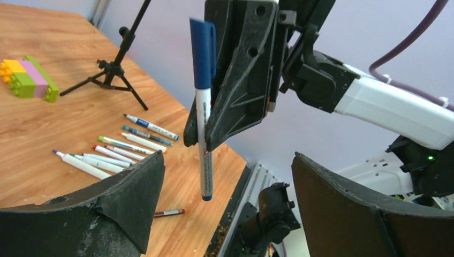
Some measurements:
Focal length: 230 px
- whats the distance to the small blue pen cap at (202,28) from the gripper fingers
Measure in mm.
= 78
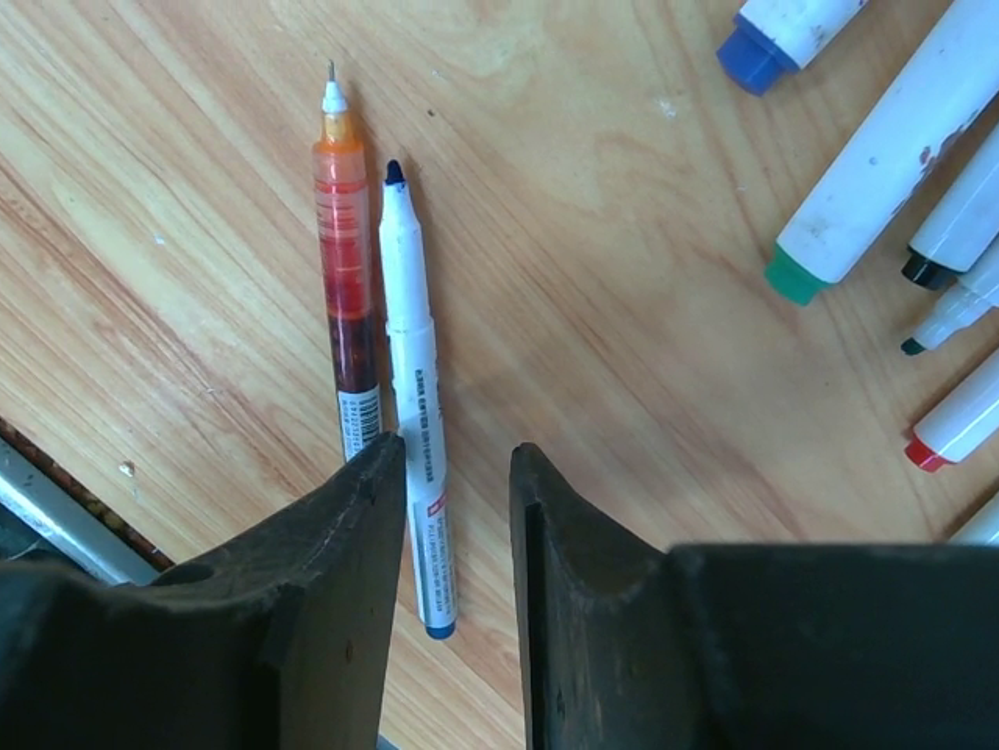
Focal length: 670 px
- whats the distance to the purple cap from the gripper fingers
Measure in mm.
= 94
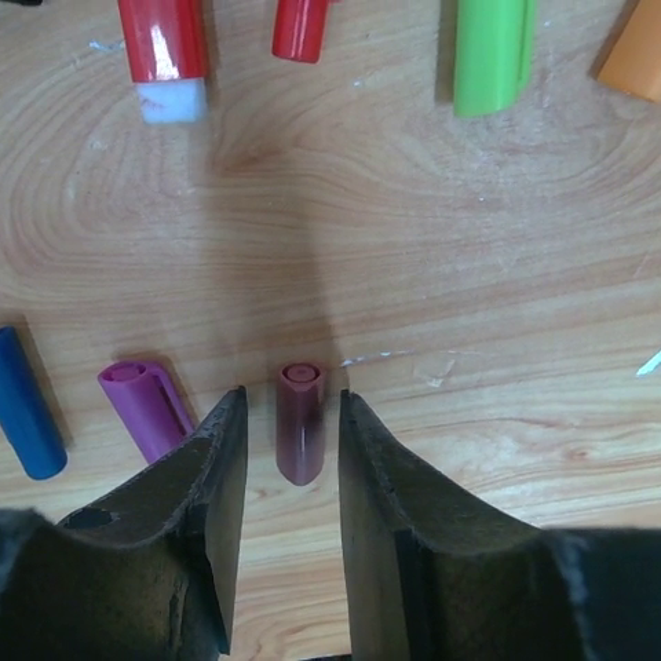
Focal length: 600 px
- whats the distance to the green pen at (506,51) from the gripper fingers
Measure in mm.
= 90
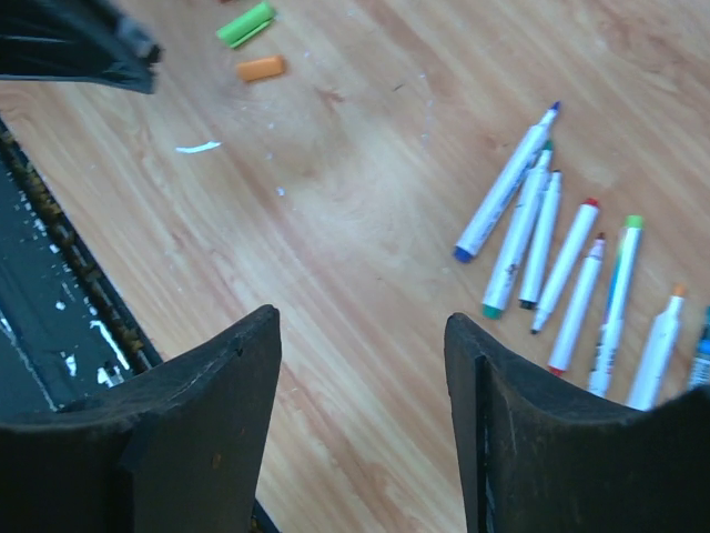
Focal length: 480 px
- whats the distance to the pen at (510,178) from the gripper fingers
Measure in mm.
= 173
